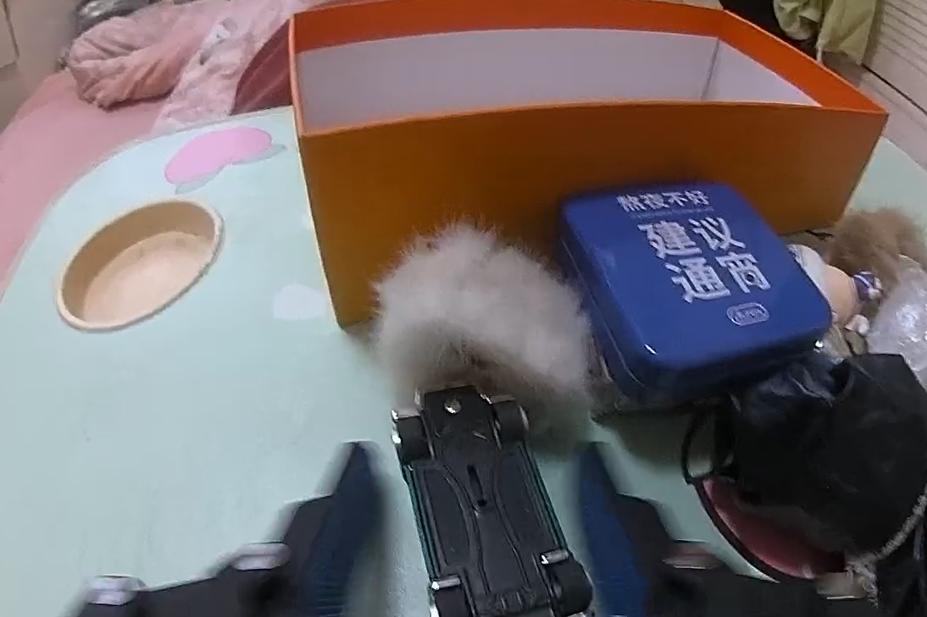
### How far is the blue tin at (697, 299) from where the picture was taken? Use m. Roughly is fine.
approximately 0.12 m

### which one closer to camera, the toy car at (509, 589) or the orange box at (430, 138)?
the toy car

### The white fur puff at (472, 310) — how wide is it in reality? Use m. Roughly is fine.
approximately 0.05 m

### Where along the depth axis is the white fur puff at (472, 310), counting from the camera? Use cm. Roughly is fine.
approximately 11 cm

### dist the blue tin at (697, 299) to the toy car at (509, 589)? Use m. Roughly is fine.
approximately 0.08 m

